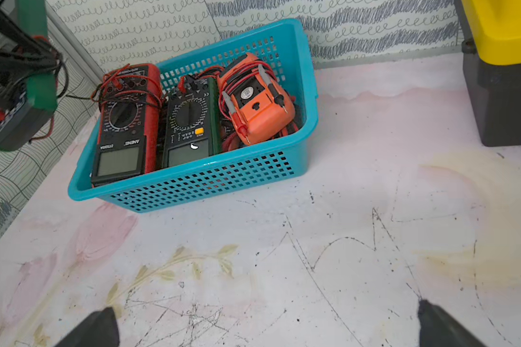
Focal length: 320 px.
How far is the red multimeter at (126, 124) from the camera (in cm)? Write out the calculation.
Actual span ≈ 8.7 cm
Opposite edges: (100, 123), (157, 127)
Apparent span = √((157 - 100)² + (127 - 123)²) = 57 px
Distance from the camera = focal length · actual span / apparent span = 320 · 8.7 / 57 = 48.8 cm
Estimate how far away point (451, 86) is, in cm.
45.8
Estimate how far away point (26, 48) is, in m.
0.287
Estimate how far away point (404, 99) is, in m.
0.472
